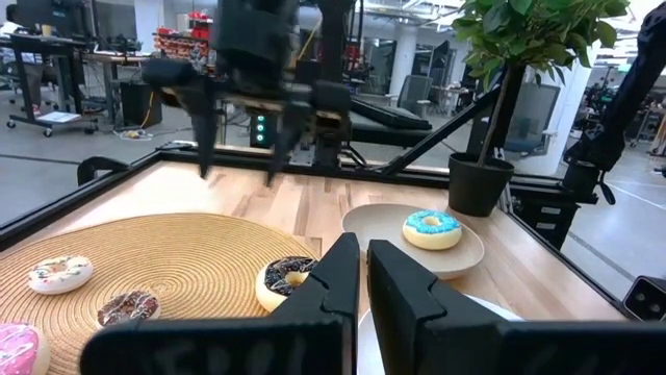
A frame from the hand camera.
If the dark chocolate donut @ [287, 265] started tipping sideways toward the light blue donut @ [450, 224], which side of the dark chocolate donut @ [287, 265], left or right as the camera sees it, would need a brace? right
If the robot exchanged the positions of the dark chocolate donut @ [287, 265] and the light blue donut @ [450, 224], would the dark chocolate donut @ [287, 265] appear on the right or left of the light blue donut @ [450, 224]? right
